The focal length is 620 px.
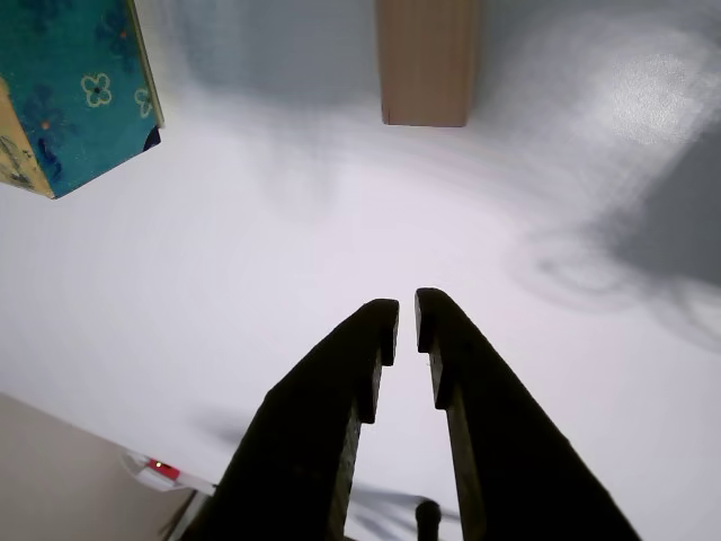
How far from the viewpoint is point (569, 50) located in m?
0.161

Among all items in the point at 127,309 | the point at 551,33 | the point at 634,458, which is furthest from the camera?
the point at 127,309

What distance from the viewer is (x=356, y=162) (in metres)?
0.200

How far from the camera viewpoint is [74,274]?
0.313 m

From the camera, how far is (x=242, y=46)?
191 millimetres

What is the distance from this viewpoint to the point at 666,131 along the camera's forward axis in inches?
6.42

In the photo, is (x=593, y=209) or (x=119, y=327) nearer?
(x=593, y=209)

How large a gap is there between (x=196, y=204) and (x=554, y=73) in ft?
0.486

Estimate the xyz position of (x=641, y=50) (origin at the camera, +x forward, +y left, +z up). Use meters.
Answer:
(0.155, -0.067, 0.062)

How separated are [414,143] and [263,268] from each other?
8.9 cm

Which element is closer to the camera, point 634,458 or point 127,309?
point 634,458

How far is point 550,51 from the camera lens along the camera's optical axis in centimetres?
16.3

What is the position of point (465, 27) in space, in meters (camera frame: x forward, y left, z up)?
(0.152, -0.016, 0.063)

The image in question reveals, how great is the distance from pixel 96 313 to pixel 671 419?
12.43 inches

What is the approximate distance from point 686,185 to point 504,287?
72mm

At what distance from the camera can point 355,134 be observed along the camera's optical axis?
0.638ft

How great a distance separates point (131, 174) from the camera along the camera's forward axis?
242 mm

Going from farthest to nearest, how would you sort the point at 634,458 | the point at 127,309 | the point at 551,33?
1. the point at 127,309
2. the point at 634,458
3. the point at 551,33

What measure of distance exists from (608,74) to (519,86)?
1.06 inches

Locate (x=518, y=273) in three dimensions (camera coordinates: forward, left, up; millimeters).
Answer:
(201, -37, -2)

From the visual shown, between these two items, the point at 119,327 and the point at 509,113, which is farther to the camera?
the point at 119,327

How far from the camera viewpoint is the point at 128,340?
1.096 feet

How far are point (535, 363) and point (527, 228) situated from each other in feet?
0.180
